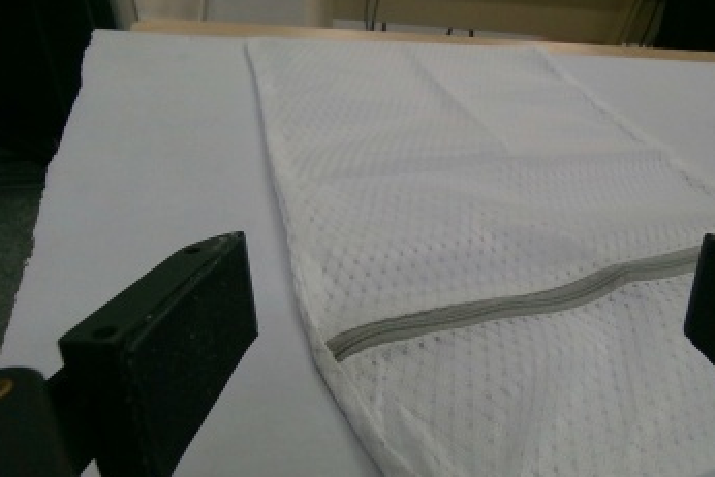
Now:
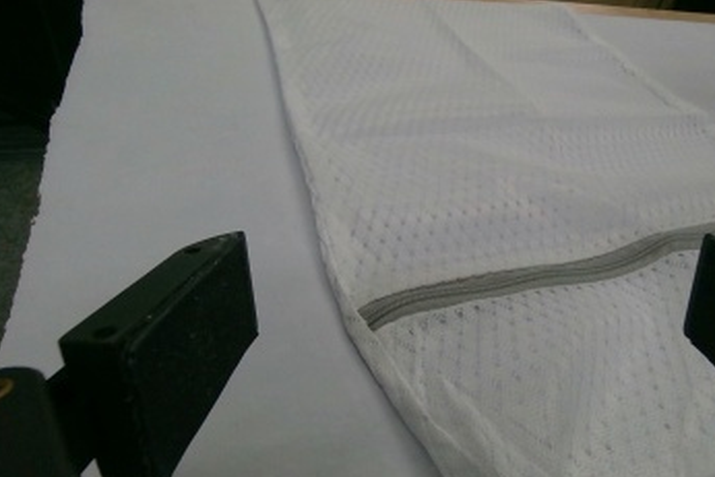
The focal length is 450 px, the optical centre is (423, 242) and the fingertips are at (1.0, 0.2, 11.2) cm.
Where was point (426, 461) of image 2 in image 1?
out of view
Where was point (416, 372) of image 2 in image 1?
[376, 400]
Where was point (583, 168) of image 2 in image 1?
[549, 203]
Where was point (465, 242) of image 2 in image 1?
[431, 277]
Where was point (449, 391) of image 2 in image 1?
[406, 418]
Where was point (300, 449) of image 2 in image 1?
[266, 474]
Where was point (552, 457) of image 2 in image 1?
out of view
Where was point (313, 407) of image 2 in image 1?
[279, 435]
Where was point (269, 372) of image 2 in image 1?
[241, 403]
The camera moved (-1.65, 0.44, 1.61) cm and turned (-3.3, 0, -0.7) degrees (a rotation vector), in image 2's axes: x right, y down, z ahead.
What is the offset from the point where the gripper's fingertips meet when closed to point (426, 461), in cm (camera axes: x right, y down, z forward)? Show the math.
Match in image 1: out of view, so can't triangulate
Estimated depth: about 14.5 cm
Right of the camera = (x - centre x) * depth / focal length = (426 - 423) * 14.5 / 450 = 0.1 cm
Down from the camera = (y - centre y) * depth / focal length = (461 - 242) * 14.5 / 450 = 7.1 cm
Offset = (right, down, depth) - fingertips = (0.1, 7.1, 14.5) - (1.0, 0.2, 11.2) = (-0.9, 6.9, 3.3) cm
Is that point where the fingertips would close? no
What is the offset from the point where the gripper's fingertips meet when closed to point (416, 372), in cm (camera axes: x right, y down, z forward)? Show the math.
Match in image 1: (376, 400)
Lens distortion: small
Corrected for the turn = (376, 400) rotated by (3.3, 0, 0.7) degrees = (375, 371)
Shift in x = 375 - 416 = -41 px
Pixels from centre = 375 - 423 = -48 px
Depth = (focal length * move right - pixels from centre * move ahead) / shift = (450 * (-1.65) - (-48) * 1.61) / (-41) = (-742.5 - (-77.28)) / (-41) = -665.22 / (-41) = 16.2 cm
Right of the camera = (x - centre x) * depth / focal length = (416 - 423) * 16.2 / 450 = -0.3 cm
Down from the camera = (y - centre y) * depth / focal length = (372 - 242) * 16.2 / 450 = 4.7 cm
Offset = (right, down, depth) - fingertips = (-0.3, 4.7, 16.2) - (1.0, 0.2, 11.2) = (-1.3, 4.5, 5.0) cm
Is that point where the fingertips would close? no
